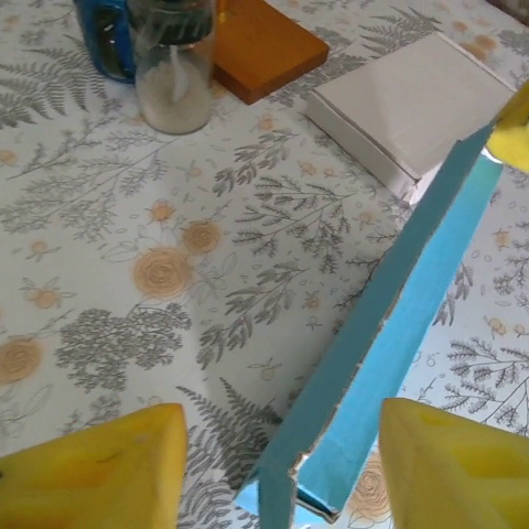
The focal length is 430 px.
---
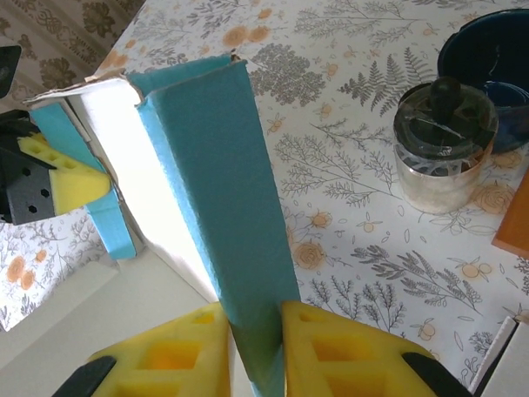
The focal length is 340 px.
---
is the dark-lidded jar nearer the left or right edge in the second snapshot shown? Right
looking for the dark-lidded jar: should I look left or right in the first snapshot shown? Left
